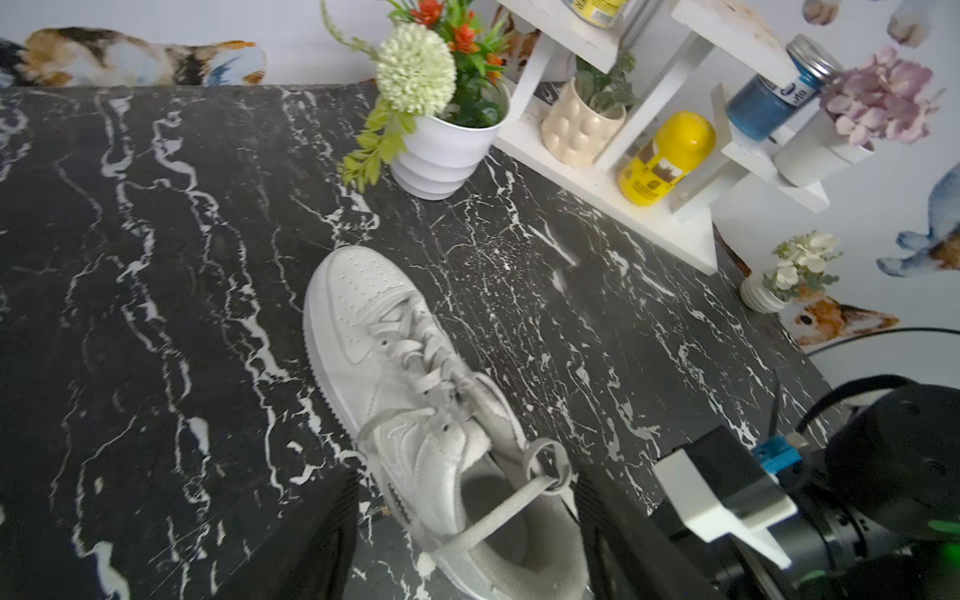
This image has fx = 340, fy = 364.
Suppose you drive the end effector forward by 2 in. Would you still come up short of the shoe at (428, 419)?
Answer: yes
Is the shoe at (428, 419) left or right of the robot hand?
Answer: I'd say left.
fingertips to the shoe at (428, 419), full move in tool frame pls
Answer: It's 1.0 in to the left, 2.5 in down and 3.3 in forward in the gripper's frame.
